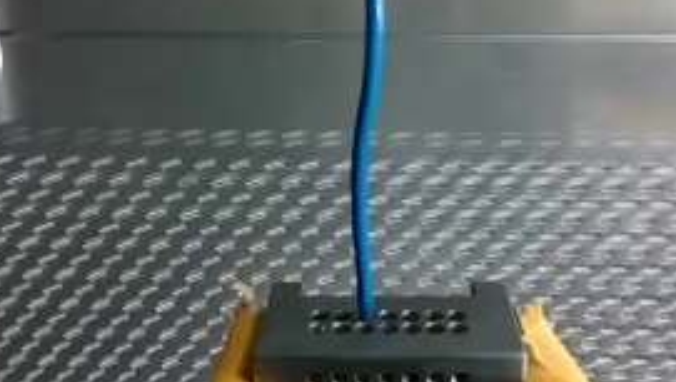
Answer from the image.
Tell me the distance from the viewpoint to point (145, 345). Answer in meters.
~0.476 m

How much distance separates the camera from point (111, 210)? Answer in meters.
~0.450 m

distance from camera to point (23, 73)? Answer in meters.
~0.430 m

